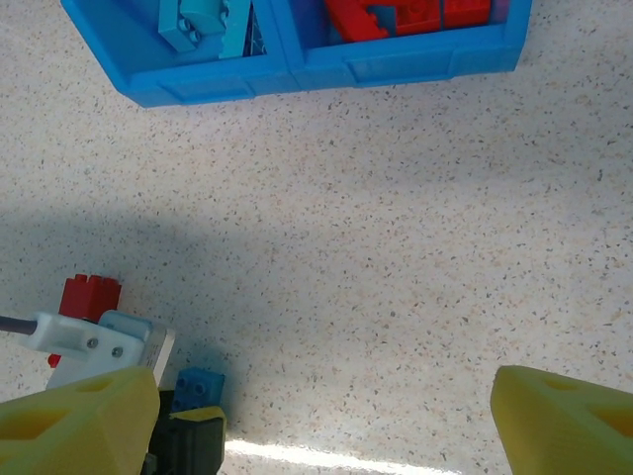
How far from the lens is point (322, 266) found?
1.000 feet

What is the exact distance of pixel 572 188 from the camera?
0.26 meters

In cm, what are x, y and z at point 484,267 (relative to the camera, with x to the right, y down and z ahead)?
(11.7, 1.8, 27.2)

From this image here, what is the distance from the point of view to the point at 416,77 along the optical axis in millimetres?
278

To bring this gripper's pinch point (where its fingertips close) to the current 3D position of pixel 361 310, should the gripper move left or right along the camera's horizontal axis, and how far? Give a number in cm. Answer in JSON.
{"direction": "right", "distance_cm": 3.1}

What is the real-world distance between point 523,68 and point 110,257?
1.264 ft

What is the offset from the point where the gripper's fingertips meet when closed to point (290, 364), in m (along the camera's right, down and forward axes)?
(-0.023, 0.061, 0.208)

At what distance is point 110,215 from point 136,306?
95 mm

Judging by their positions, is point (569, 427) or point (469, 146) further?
point (469, 146)

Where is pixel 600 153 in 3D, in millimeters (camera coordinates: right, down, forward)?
(193, -60, 261)

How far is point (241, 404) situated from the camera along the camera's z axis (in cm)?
30.8

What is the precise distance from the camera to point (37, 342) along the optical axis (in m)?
0.20

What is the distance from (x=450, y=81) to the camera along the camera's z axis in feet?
0.97

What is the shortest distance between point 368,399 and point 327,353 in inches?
1.72

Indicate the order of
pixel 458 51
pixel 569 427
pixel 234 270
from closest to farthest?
pixel 569 427
pixel 458 51
pixel 234 270

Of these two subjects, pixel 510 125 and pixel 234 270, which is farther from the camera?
pixel 234 270

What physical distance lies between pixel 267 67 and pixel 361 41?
7.3 cm

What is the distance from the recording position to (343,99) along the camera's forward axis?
320mm

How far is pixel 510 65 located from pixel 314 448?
30.4cm

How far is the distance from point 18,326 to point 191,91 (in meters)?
0.21

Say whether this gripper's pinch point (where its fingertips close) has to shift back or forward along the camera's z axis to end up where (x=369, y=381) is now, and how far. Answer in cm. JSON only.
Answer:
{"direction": "forward", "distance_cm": 19.0}

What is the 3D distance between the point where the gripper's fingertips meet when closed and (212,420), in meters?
0.20

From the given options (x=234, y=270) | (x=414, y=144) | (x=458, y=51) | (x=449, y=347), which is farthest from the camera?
(x=234, y=270)

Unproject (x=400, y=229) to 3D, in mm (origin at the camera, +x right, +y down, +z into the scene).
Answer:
(62, -9, 292)

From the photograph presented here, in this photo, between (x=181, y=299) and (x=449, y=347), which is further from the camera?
(x=181, y=299)

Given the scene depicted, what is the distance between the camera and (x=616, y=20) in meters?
0.27

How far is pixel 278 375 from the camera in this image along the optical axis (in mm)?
303
